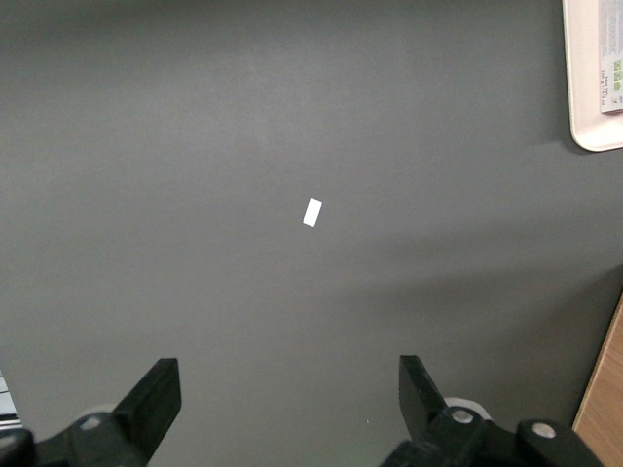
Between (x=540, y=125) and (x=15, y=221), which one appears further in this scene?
(x=15, y=221)

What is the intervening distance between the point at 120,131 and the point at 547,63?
0.59 metres

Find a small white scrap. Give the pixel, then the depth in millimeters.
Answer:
(313,211), 549 millimeters

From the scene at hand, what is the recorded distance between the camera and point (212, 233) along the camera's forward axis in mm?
572

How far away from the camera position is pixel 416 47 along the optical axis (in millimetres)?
489

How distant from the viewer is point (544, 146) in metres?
0.50

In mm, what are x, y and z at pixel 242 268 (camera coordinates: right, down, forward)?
(-109, 45, 578)

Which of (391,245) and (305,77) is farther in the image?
(391,245)

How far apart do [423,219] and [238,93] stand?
31.3 centimetres

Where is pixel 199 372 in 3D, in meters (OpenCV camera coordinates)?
(-0.191, 0.222, 0.625)

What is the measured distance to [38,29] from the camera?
53.5 centimetres

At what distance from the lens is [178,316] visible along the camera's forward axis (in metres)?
0.61

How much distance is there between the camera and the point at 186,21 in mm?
512

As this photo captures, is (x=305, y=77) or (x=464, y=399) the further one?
(x=464, y=399)

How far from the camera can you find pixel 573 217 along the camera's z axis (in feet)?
1.68

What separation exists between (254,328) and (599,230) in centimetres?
51.3

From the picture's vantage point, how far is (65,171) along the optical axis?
575mm
